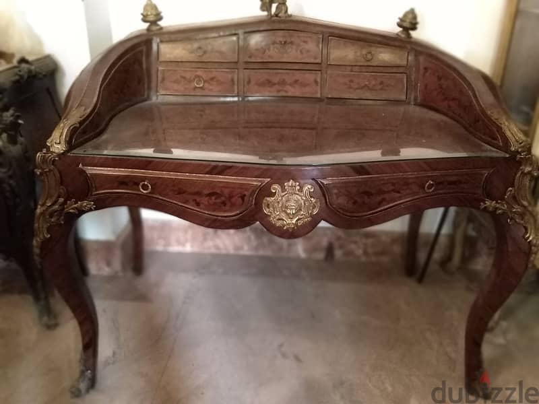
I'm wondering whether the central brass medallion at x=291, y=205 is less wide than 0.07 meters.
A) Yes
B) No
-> B) No
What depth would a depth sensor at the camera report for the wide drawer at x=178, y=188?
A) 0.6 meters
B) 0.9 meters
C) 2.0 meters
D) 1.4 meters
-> C) 2.0 meters
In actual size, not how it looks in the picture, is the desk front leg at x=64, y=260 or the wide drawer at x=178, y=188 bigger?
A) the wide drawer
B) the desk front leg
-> B) the desk front leg
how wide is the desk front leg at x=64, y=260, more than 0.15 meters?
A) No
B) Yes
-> A) No
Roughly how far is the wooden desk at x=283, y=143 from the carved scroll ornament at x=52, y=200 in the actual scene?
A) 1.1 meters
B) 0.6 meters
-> B) 0.6 meters
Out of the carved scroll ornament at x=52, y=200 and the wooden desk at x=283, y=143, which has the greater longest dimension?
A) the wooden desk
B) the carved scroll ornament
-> A) the wooden desk
